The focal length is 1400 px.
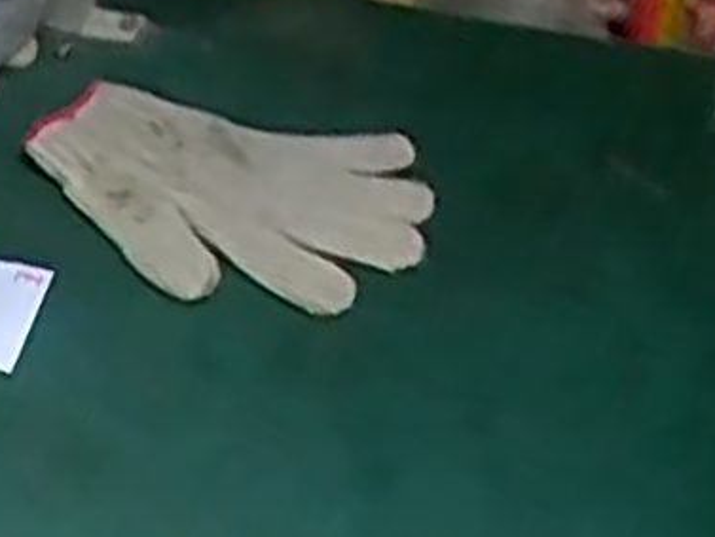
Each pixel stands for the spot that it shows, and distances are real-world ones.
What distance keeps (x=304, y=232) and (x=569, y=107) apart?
0.173 meters

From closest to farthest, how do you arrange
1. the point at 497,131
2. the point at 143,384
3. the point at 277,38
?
the point at 143,384, the point at 497,131, the point at 277,38

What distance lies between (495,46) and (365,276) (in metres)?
0.193

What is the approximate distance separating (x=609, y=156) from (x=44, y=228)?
0.294 m

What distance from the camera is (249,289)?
68.1 centimetres

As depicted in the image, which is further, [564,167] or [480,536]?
[564,167]

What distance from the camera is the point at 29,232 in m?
0.694

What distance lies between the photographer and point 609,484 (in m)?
0.591

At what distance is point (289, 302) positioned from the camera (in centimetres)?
67.7

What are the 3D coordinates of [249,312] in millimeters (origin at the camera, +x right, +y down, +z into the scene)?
(-52, 21, 674)

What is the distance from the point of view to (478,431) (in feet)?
1.970

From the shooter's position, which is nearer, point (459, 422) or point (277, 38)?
point (459, 422)

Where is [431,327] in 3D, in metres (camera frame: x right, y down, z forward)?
(0.035, 0.028, 0.671)

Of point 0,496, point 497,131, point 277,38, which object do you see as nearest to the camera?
point 0,496

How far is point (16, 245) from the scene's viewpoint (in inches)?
27.01

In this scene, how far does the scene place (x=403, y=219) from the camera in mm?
721

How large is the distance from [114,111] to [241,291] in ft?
0.491

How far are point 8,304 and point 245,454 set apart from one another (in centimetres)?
14.8

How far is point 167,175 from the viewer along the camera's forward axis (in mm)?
737

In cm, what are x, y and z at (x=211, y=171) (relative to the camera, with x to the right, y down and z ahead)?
(-7.7, -5.1, 74.5)

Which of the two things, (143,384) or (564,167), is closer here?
(143,384)

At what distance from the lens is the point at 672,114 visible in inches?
31.78

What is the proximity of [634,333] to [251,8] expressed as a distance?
36.5 centimetres
